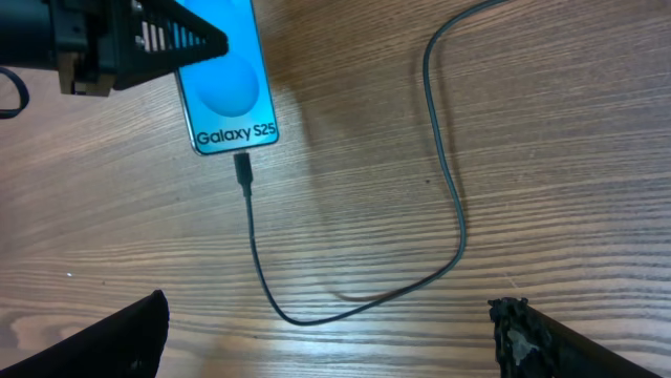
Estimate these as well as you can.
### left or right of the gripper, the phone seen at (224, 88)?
left

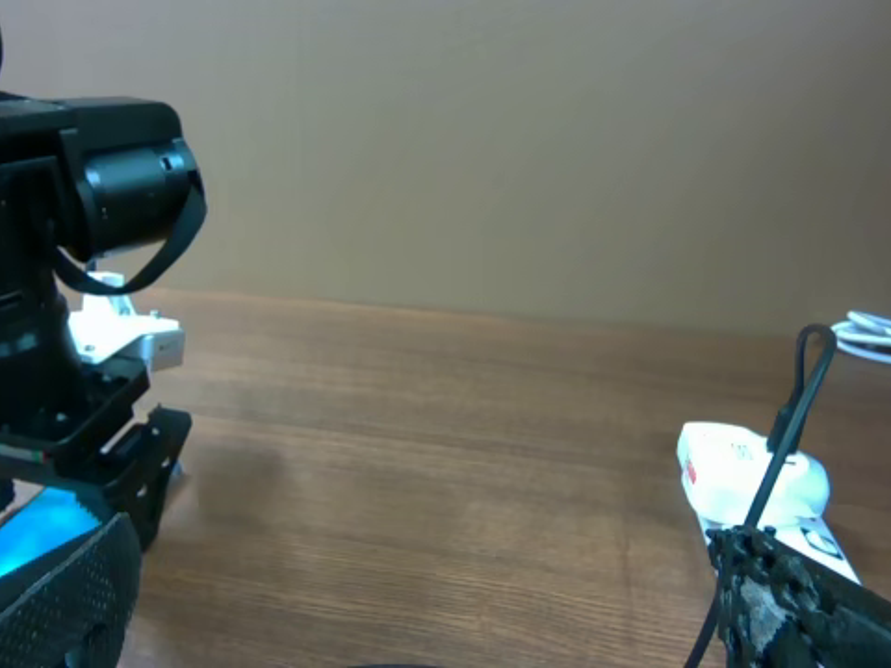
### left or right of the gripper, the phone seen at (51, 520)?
left

